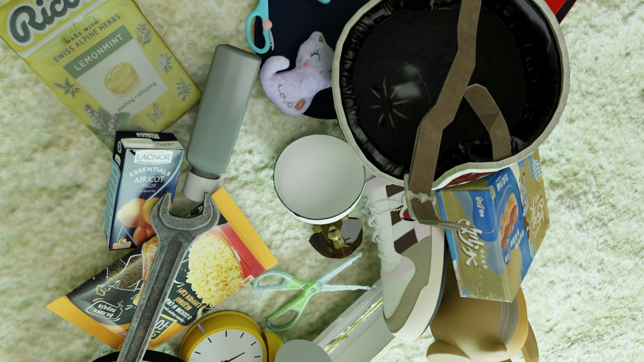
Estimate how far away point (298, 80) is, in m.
0.52
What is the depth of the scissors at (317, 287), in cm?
65.4
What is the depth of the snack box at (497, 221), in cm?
62.2
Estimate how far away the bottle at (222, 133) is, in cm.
51.2
